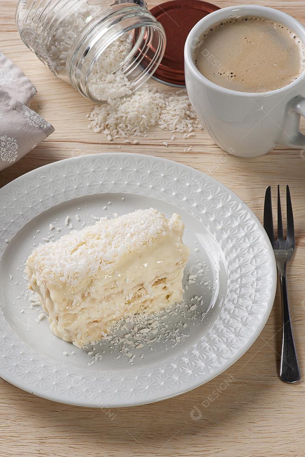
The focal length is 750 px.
Q: Which is at a greater distance from the camera, the surface at (54, 48) or the layered pastry dessert?
[a] the surface at (54, 48) [b] the layered pastry dessert
A: a
Q: Which is nearest the camera out of the surface at (132, 140) and the metal fork?
[a] the metal fork [b] the surface at (132, 140)
A: a
Q: Say the depth of the fork handle @ (287, 339).
[a] 822 millimetres [b] 448 millimetres
A: b
Q: Need depth of the fork tine @ (289, 218) from the camera.
[a] 495 millimetres [b] 253 millimetres
A: a
